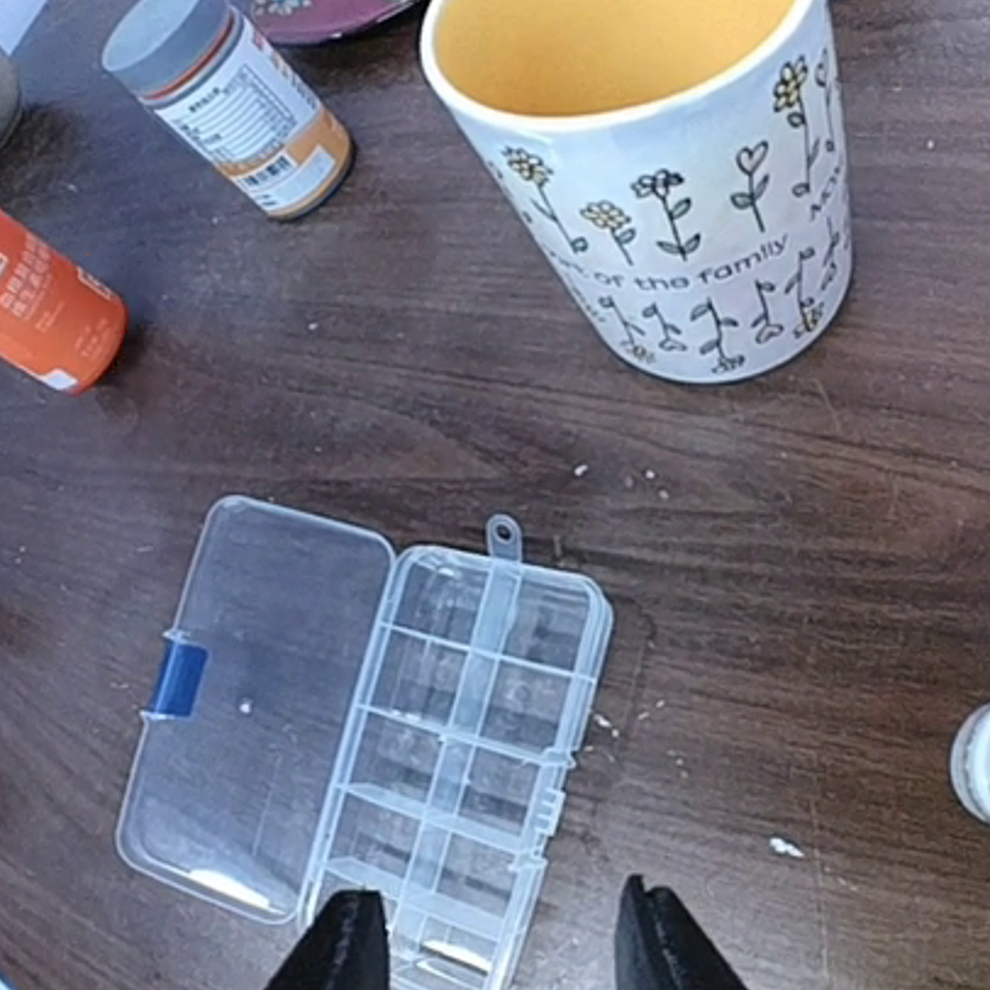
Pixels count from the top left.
Scanning sideways across the image, starting from which edge, left or right, would the orange bottle at pixel x=6, y=293 turn up later?

right

Suppose the picture is rotated 360 degrees. Which side of the gripper would the orange bottle at pixel x=6, y=293 then be on, right or left?

left

